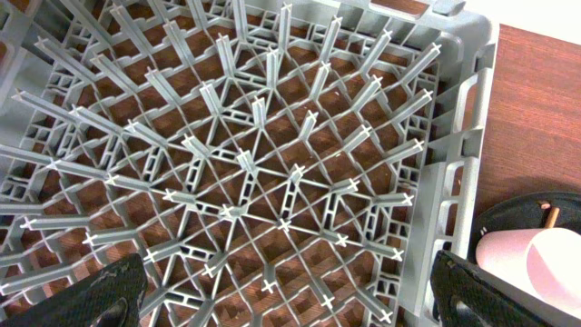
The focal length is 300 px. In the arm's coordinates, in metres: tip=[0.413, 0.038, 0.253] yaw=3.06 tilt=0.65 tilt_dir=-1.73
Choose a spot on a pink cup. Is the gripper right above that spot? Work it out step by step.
Pink cup: at (531, 257)
Spot straight below the gripper: (276, 234)
Offset right in the image: about 0.259 m
Offset up in the image: about -0.019 m
Image right, in the arm's axes = (cos(yaw), sin(yaw)) = (cos(3.06), sin(3.06)) = (-0.997, 0.082)
Image up, in the arm's axes = (-sin(yaw), cos(yaw)) = (-0.082, -0.997)
Move = offset right * image right + offset up * image up = 0.259 * (-0.997, 0.082) + (-0.019) * (-0.082, -0.997) = (-0.257, 0.040) m
New position = tip + move = (0.413, 0.038) + (-0.257, 0.040) = (0.156, 0.078) m
Distance to move = sqrt((-0.257)^2 + 0.040^2) = 0.260 m
Lined up (within 0.02 m)? 0.260 >= 0.02, so no
